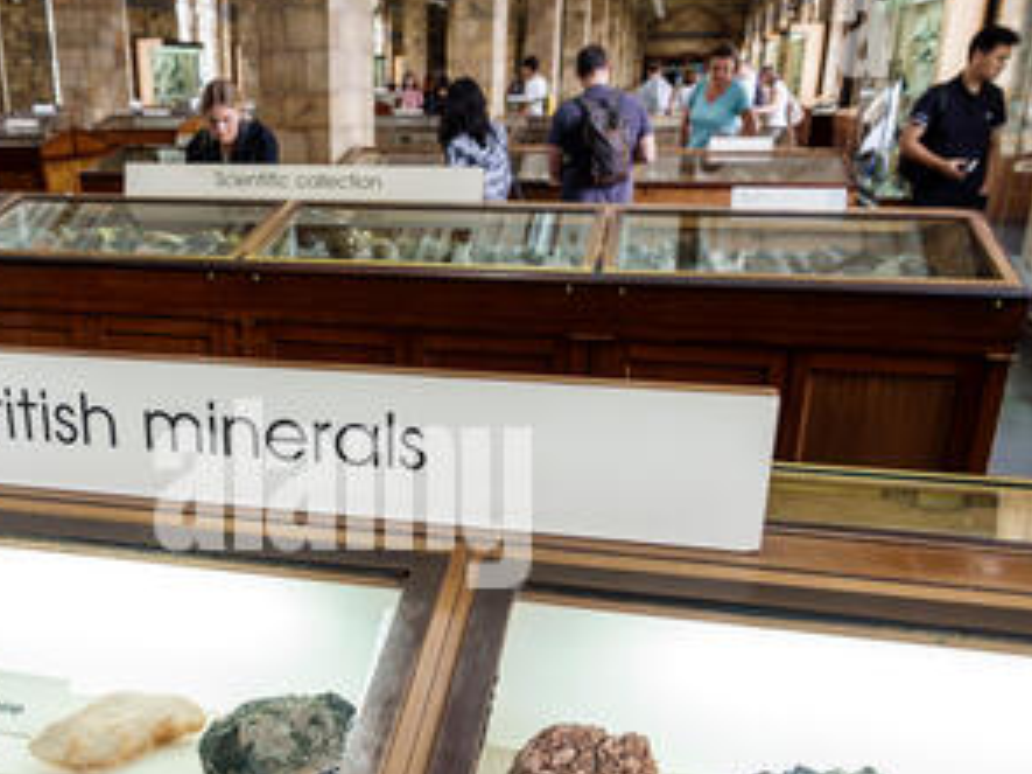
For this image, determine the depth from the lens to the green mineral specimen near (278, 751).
99.8 cm
